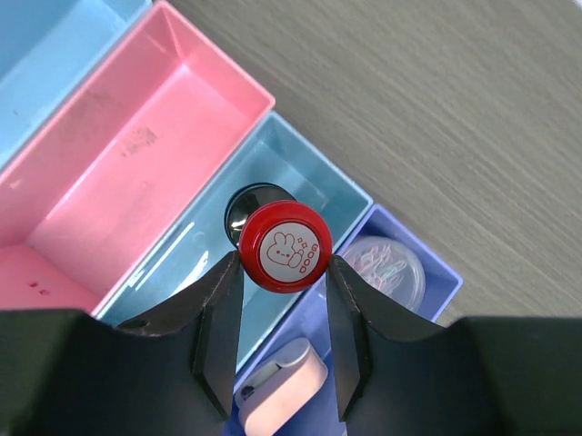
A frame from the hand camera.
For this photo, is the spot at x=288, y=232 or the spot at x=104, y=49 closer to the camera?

The spot at x=288, y=232

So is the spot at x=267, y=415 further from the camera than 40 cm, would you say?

No

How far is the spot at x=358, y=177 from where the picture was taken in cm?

26.8 cm

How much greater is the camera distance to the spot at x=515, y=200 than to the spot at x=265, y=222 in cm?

16.1 cm

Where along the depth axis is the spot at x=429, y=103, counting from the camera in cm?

27.5 cm

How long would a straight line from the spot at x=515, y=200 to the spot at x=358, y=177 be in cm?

13.8 cm

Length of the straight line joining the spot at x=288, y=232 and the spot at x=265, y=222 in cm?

0.9 cm

